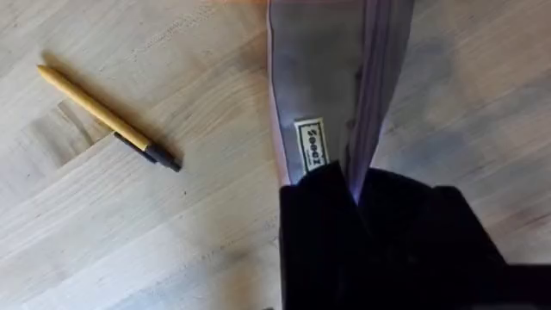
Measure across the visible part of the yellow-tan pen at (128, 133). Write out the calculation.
Physical size ~ 14.7 cm
Endpoints: (37, 67), (178, 170)
Size in pixels = sqrt((178 - 37)**2 + (170 - 67)**2) = 175 px
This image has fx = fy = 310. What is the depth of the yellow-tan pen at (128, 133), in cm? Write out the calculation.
Distance = focal length * physical size / size in pixels = 310 * 14.7 / 175 = 26.0 cm
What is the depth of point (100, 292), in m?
0.306
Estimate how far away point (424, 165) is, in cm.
26.0
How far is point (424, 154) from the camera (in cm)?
25.9
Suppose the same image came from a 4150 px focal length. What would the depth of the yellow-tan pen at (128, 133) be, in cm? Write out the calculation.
Distance = focal length * physical size / size in pixels = 4150 * 14.7 / 175 = 348.6 cm
